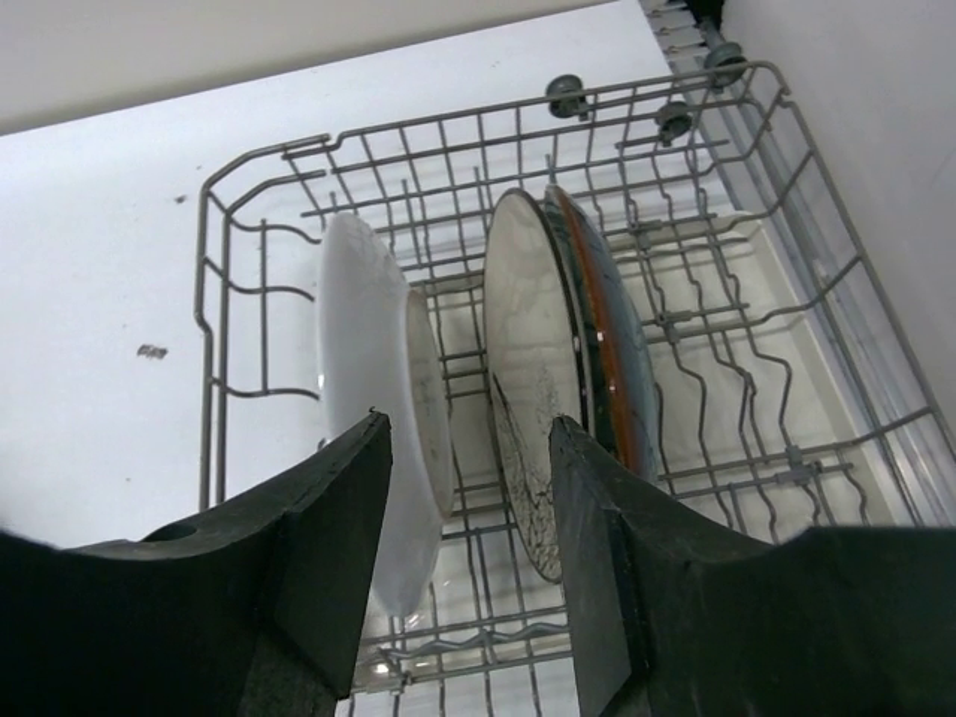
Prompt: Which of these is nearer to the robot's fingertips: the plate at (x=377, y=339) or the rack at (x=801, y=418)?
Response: My pick is the plate.

